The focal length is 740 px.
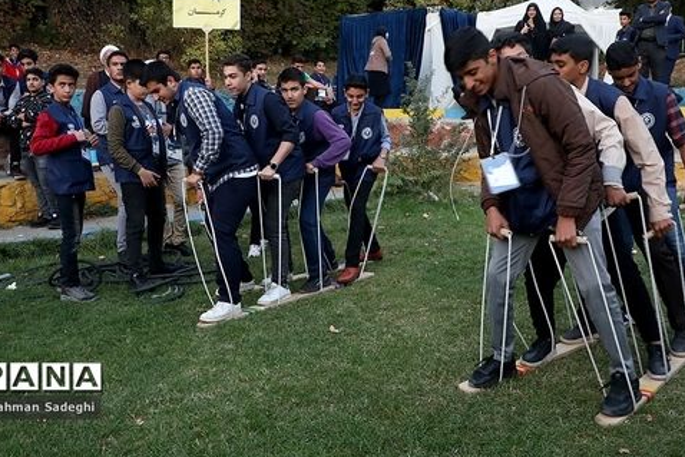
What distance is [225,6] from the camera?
30.6 ft

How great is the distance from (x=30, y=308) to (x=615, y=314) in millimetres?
4430

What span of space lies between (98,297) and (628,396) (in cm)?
421

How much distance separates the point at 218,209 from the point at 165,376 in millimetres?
1369

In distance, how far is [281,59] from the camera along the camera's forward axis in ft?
71.3

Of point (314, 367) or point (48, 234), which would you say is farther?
point (48, 234)

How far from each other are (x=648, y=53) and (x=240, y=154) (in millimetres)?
8498

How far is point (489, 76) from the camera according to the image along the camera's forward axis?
3.52m

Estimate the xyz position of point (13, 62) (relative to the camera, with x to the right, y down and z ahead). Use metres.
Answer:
(-4.61, -2.33, 10.22)

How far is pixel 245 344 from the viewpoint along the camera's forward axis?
189 inches

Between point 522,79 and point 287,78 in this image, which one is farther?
point 287,78

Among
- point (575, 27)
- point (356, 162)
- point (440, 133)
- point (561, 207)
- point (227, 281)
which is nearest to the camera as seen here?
point (561, 207)

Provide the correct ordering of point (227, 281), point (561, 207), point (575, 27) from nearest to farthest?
point (561, 207)
point (227, 281)
point (575, 27)

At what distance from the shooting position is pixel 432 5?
21.8 metres

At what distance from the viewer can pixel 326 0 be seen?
22.8 meters

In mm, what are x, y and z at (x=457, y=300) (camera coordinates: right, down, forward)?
(872, 541, 5597)

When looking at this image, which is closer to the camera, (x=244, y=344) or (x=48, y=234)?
(x=244, y=344)

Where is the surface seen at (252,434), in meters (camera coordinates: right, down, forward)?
(-0.43, 1.00, 3.58)

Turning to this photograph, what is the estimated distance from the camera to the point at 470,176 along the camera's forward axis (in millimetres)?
10605

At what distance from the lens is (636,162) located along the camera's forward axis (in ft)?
12.7

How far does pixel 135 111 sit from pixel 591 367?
12.9ft

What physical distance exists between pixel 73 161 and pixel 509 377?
153 inches

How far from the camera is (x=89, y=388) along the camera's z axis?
420cm
